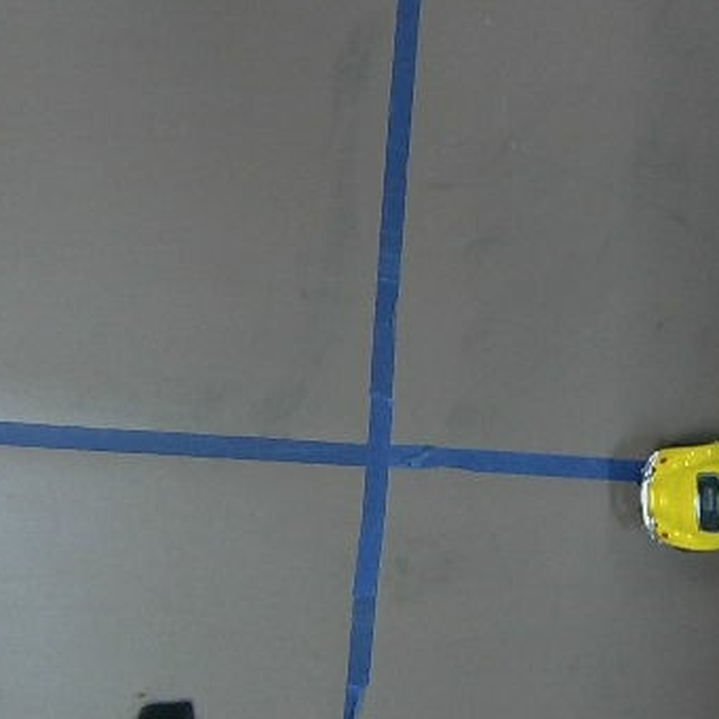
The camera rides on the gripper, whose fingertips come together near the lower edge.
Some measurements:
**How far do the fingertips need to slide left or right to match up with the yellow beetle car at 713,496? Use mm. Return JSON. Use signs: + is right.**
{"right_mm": 114}

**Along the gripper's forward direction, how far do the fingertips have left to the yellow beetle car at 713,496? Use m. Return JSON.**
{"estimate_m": 0.257}

